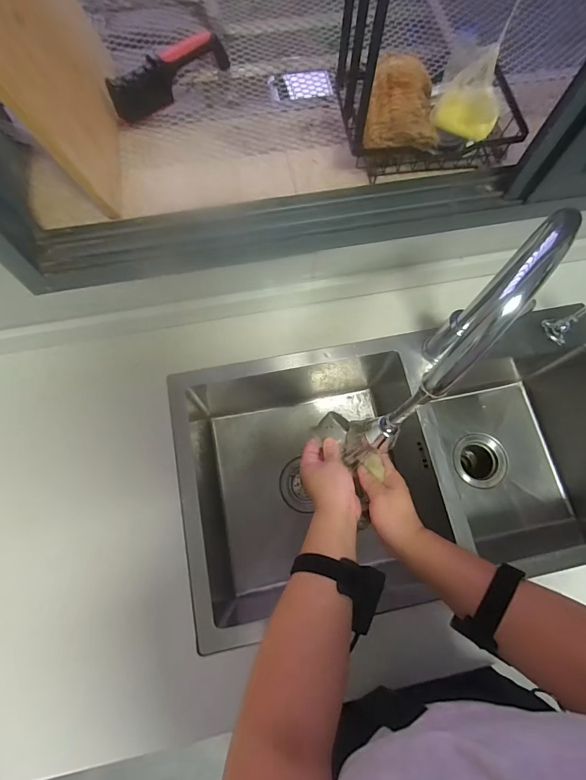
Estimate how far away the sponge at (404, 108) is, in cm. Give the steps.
Edges: (400, 53), (400, 148)
Real span parallel to the image plane ≈ 13.0 cm
Span in pixels = 148 − 53 = 95 px
Focal length ≈ 390 px
Distance = focal length × real span ÷ span in pixels = 390 × 13.0 ÷ 95 = 53.4 cm
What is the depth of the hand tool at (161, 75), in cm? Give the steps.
Edges: (114, 108), (221, 41)
Real span parallel to the image plane ≈ 20.1 cm
Span in pixels = √((221 − 114)² + (108 − 41)²) = 126 px
Distance = focal length × real span ÷ span in pixels = 390 × 20.1 ÷ 126 = 62.2 cm
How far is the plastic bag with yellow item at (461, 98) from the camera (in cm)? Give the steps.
Edges: (468, 46), (468, 142)
Real span parallel to the image plane ≈ 11.9 cm
Span in pixels = 142 − 46 = 96 px
Distance = focal length × real span ÷ span in pixels = 390 × 11.9 ÷ 96 = 48.3 cm
